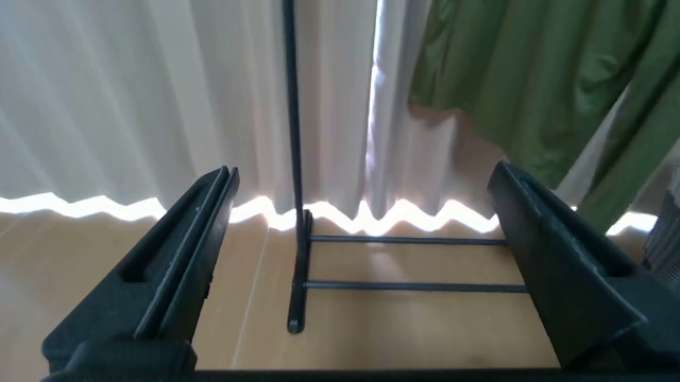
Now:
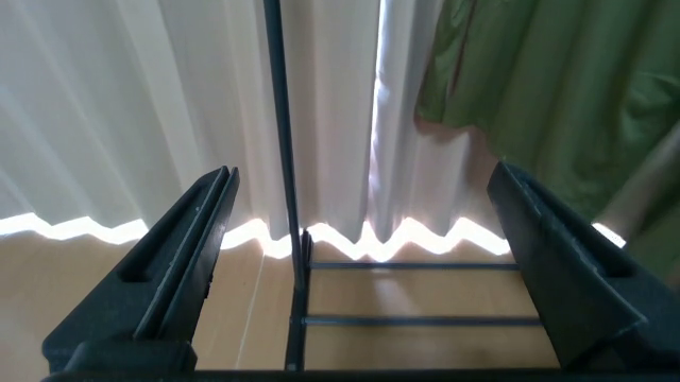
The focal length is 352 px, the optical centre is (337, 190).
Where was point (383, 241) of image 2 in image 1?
[377, 218]
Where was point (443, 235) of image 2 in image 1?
[433, 214]
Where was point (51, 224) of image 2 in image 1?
[69, 202]
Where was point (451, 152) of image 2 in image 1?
[439, 135]
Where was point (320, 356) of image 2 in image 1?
[319, 314]
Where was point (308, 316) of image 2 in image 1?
[309, 281]
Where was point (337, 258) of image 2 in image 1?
[335, 232]
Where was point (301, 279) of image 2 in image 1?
[303, 250]
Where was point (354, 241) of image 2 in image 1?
[351, 217]
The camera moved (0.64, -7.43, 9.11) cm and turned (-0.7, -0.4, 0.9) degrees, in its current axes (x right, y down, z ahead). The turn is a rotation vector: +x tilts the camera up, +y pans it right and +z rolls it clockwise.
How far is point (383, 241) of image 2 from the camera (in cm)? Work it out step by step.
Same point in image 1: (377, 218)
Lens distortion: small
With the camera's turn undone = (377, 218) rotated by (0.7, 0.4, -0.9) degrees = (380, 213)
Disparity in y = 213 - 241 = -28 px
Pixels from centre = 213 - 190 = 23 px
Depth = (focal length * move down - pixels from centre * move ahead) / disparity = (352 * (-7.43) - 23 * 9.11) / (-28) = (-2615.36 - 209.53) / (-28) = -2824.89 / (-28) = 100.9 cm
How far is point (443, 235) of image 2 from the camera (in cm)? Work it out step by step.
Same point in image 1: (433, 214)
Lens distortion: small
With the camera's turn undone = (433, 214) rotated by (0.7, 0.4, -0.9) degrees = (436, 208)
Disparity in y = 208 - 235 = -27 px
Pixels from centre = 208 - 190 = 18 px
Depth = (focal length * move down - pixels from centre * move ahead) / disparity = (352 * (-7.43) - 18 * 9.11) / (-27) = (-2615.36 - 163.98) / (-27) = -2779.34 / (-27) = 102.9 cm
